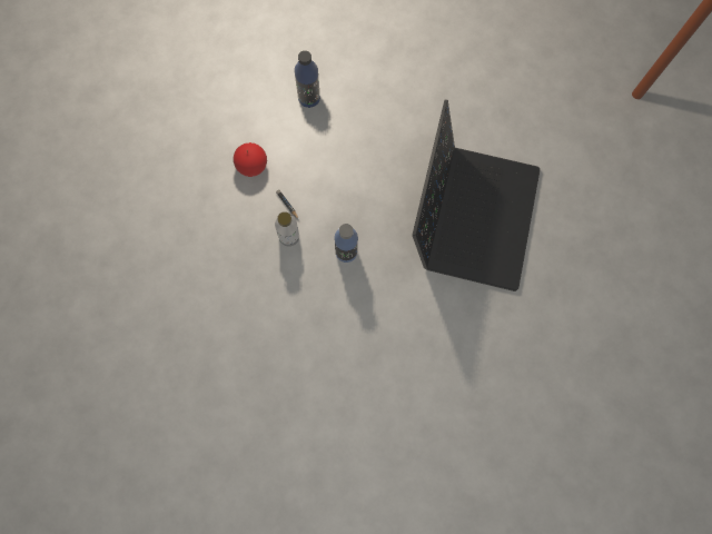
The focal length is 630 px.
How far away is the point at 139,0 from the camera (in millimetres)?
1639

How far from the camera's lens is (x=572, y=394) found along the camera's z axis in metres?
1.352

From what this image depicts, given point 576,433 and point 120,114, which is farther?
point 120,114

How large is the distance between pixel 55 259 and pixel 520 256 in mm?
1061

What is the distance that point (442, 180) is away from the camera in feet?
4.652

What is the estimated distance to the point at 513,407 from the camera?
1.342 metres

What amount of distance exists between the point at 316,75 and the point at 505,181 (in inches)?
20.02

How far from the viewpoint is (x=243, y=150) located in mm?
1435

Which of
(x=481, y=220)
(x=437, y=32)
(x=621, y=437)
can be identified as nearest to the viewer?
(x=621, y=437)

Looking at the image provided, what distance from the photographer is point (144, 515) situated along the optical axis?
126.9 cm

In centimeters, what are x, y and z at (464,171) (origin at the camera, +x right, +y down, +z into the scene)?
(25.8, -22.6, 149.0)

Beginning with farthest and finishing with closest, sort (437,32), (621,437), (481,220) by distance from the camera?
(437,32) → (481,220) → (621,437)

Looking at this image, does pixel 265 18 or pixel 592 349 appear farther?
pixel 265 18

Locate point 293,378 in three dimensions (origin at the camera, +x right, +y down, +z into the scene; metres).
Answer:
(-0.136, 0.242, 1.354)

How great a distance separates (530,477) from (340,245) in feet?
2.050

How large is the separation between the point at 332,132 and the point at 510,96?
45.7 cm

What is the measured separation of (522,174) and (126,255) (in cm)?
94.4

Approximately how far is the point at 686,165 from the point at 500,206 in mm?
479

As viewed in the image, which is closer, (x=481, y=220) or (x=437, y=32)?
(x=481, y=220)

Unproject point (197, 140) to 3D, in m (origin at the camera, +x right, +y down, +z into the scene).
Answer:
(-0.385, -0.307, 1.520)

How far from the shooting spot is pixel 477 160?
4.923 ft

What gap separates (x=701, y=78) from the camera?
5.216 ft

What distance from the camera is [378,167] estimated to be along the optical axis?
4.939 feet
